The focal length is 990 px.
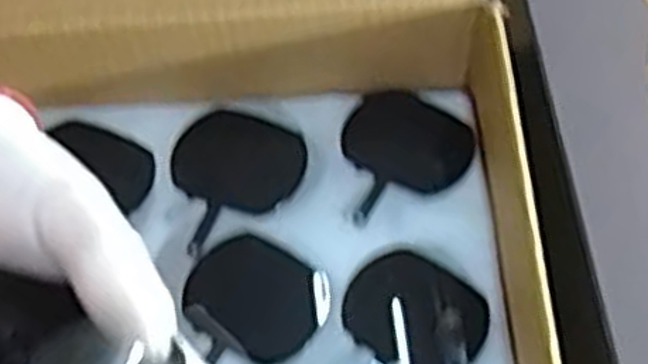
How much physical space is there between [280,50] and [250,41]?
0.58 inches

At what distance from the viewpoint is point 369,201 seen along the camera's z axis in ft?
1.39

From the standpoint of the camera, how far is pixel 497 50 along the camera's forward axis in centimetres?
39.2

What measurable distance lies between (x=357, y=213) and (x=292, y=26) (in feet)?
0.27

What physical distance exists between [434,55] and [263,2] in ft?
0.26

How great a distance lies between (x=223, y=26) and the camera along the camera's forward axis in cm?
40.0

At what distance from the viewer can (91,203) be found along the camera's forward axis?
0.27 m

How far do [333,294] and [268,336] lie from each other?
0.102ft

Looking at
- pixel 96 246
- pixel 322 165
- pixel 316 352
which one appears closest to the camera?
pixel 96 246

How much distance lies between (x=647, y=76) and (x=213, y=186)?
186mm

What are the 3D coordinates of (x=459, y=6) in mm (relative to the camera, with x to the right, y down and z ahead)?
(55, -71, 397)

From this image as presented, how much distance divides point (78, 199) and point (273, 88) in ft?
0.61

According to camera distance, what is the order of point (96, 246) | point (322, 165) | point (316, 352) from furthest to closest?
point (322, 165), point (316, 352), point (96, 246)

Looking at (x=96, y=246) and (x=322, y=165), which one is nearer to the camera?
(x=96, y=246)

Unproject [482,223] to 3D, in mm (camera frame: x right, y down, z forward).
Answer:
(67, 18, 415)

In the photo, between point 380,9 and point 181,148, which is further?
point 181,148

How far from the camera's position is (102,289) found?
9.77 inches

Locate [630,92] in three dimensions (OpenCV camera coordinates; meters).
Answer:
(0.120, -0.035, 0.383)

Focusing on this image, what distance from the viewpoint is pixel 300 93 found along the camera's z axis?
0.45 m

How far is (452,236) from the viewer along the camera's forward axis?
411 millimetres

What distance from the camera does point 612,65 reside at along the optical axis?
0.39m

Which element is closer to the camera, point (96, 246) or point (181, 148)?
point (96, 246)

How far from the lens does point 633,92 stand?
1.256 ft
